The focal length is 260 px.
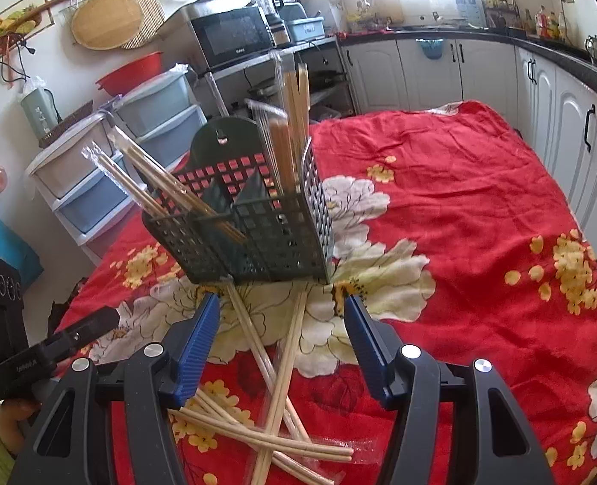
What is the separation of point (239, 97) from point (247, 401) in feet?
5.233

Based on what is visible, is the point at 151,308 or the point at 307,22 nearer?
the point at 151,308

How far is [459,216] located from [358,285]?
0.139 m

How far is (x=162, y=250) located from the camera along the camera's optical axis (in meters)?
0.373

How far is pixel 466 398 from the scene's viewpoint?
59mm

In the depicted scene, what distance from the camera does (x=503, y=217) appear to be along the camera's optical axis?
223 millimetres

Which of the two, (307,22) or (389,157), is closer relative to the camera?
(389,157)

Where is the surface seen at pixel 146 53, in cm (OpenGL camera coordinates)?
(-72.9, 92.5, -87.0)

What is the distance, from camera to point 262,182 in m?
0.258

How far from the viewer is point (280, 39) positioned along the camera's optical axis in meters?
1.101

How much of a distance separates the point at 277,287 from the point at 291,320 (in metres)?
0.042

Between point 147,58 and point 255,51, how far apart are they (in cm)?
51.2

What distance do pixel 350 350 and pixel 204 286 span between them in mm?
173

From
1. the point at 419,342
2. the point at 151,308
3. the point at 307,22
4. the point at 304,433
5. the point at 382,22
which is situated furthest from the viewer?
the point at 382,22

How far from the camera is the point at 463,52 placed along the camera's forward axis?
3.398 ft

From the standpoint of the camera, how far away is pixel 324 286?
9.53 inches

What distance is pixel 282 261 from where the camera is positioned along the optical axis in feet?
0.799

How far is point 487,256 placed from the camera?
200 millimetres

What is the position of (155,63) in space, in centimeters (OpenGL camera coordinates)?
(-53.6, 68.5, -71.7)

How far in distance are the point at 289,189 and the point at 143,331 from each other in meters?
0.242

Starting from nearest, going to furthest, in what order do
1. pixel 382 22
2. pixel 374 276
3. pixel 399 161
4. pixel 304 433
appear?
pixel 304 433
pixel 374 276
pixel 399 161
pixel 382 22

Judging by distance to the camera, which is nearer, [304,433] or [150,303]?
[304,433]

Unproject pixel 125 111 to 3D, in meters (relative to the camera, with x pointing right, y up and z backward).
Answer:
(-0.589, 0.450, -0.677)
